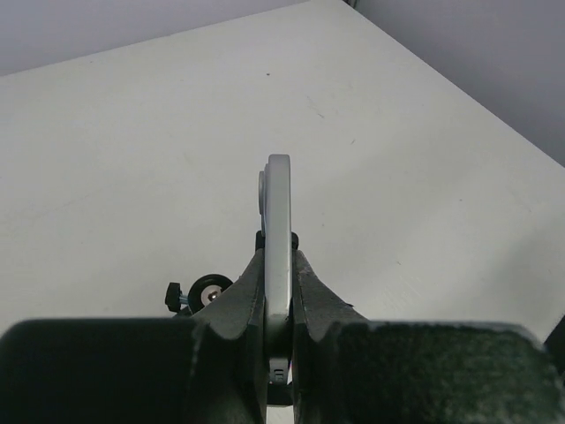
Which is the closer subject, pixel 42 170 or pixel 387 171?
pixel 42 170

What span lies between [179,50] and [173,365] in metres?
0.62

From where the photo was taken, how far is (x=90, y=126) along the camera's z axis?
0.45m

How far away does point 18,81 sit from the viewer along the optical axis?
0.47 meters

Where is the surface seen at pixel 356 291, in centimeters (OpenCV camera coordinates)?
(8.0, 8.3, 38.6)

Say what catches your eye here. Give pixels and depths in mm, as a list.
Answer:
- phone (278, 194): 113 mm

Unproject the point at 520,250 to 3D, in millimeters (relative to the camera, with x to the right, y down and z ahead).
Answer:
(309, 43, 449)

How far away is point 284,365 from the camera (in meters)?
0.10

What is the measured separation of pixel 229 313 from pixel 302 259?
0.05 metres

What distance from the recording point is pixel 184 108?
49.3 centimetres

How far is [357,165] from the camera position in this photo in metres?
0.48

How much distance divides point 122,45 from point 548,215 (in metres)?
0.70

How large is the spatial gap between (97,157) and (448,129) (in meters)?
0.52

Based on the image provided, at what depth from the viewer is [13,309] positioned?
0.33 meters

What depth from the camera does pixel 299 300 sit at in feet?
0.30

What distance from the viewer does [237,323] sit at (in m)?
0.07

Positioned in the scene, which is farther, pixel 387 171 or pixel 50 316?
pixel 387 171
